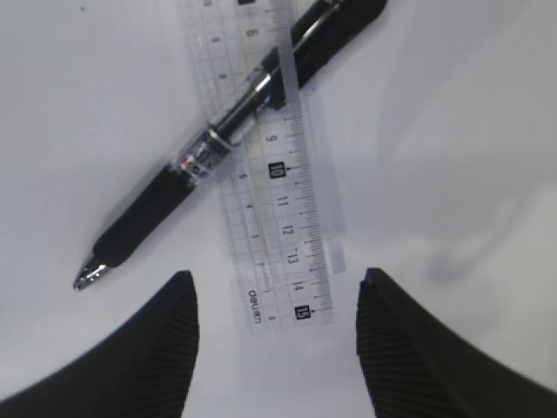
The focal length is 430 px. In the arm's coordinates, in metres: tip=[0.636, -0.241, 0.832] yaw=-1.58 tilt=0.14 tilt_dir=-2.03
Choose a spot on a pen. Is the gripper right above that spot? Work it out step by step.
Pen: pixel (231, 130)
Going straight down, the gripper lands at: (262, 225)
Gap right in the image: about -0.009 m
Gap up in the image: about 0.035 m
Image right, in the arm's axes = (cos(yaw), sin(yaw)) = (cos(-1.58), sin(-1.58)) = (-0.009, -1.000)
Image up, in the arm's axes = (-sin(yaw), cos(yaw)) = (1.000, -0.009)
Move = gap right * image right + gap up * image up = -0.009 * (-0.009, -1.000) + 0.035 * (1.000, -0.009) = (0.035, 0.009) m
Target = tip + move = (0.636, -0.241) + (0.035, 0.009) = (0.671, -0.232) m
Distance to move = sqrt(0.035^2 + 0.009^2) = 0.036 m
Lined up (within 0.02 m)? 0.036 >= 0.02, so no
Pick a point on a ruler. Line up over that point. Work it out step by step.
Ruler: pixel (274, 166)
Going straight down, the gripper lands at: (262, 225)
Gap right in the image: about 0.004 m
Gap up in the image: about 0.021 m
Image right, in the arm's axes = (cos(yaw), sin(yaw)) = (cos(-1.58), sin(-1.58)) = (-0.009, -1.000)
Image up, in the arm's axes = (-sin(yaw), cos(yaw)) = (1.000, -0.009)
Move = gap right * image right + gap up * image up = 0.004 * (-0.009, -1.000) + 0.021 * (1.000, -0.009) = (0.021, -0.004) m
Target = tip + move = (0.636, -0.241) + (0.021, -0.004) = (0.657, -0.245) m
Distance to move = sqrt(0.021^2 + (-0.004)^2) = 0.021 m
Already lined up (within 0.02 m)? 0.021 >= 0.02, so no
